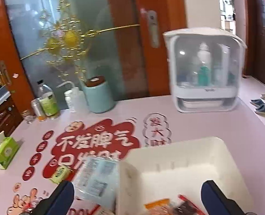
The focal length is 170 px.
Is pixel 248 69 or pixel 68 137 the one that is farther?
pixel 248 69

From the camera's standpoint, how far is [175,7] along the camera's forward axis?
21.68 inches

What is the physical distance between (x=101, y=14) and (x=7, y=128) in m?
1.487

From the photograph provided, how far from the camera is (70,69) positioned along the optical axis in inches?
28.86

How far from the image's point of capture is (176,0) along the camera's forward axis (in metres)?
0.535

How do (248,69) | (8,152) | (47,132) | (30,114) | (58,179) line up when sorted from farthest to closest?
(248,69)
(30,114)
(47,132)
(8,152)
(58,179)

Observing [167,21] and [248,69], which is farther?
[248,69]

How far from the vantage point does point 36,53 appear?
0.684m

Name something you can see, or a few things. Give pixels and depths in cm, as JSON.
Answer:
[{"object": "snack bin", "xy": [191, 153], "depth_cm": 36.9}]

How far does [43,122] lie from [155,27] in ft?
2.160

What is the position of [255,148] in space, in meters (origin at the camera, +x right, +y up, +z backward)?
(0.373, -0.107, -0.391)

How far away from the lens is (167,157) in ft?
1.225

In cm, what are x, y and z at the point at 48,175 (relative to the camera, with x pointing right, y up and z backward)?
(-26.5, -20.1, -43.9)

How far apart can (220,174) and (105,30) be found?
0.662 metres

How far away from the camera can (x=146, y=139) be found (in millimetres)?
513

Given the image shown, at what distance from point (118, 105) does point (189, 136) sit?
350 millimetres

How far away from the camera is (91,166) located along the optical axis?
40.8cm

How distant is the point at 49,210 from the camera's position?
0.069 metres
